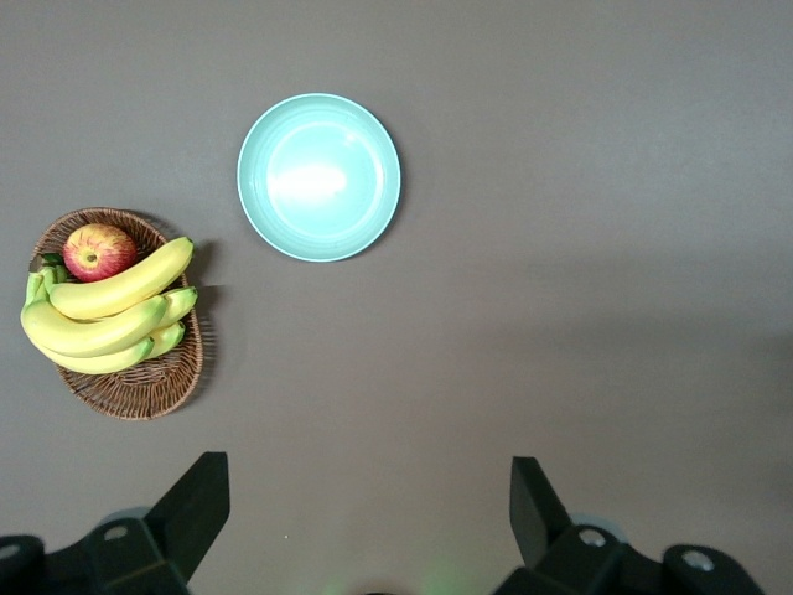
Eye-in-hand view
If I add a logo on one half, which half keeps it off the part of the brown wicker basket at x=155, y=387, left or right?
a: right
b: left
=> a
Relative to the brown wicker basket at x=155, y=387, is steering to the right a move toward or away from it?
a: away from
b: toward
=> a
